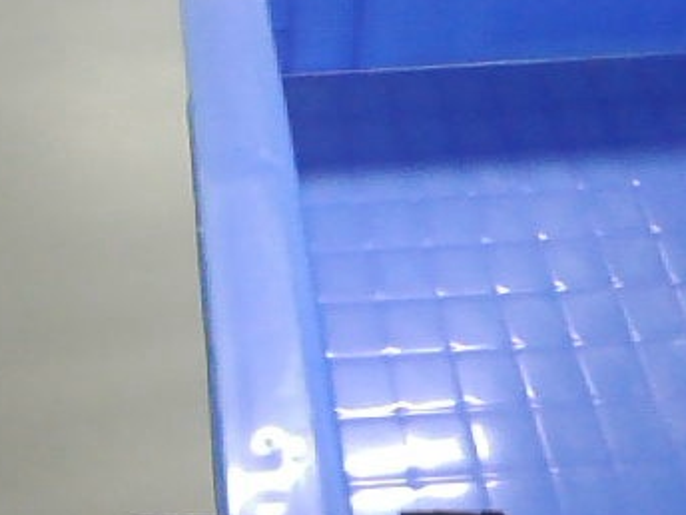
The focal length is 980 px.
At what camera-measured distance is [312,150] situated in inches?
13.77

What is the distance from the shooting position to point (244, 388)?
0.117 m

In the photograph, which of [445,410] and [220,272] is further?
[445,410]

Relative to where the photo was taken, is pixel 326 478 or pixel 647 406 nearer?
pixel 326 478

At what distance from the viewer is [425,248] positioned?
346 millimetres

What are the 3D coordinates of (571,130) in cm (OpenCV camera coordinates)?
(8.1, -4.5, 35.5)

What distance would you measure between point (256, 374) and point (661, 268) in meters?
0.246

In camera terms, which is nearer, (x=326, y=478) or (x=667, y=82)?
(x=326, y=478)

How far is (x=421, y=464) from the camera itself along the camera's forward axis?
0.946ft

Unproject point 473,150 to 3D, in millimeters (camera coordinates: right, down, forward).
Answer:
(46, -38, 351)

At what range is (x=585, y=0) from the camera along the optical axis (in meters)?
0.389

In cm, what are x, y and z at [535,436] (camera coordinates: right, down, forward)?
(5.7, 5.3, 29.2)

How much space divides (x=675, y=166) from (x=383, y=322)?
11.5 cm

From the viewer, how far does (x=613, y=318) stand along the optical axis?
322 mm

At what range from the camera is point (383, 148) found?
1.182 ft

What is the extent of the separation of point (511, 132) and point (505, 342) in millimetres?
81

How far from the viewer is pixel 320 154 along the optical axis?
35.0cm

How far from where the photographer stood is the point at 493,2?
1.252 ft

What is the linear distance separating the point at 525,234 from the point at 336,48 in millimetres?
110

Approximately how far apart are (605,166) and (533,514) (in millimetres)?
129

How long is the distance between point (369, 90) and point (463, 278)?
87 millimetres
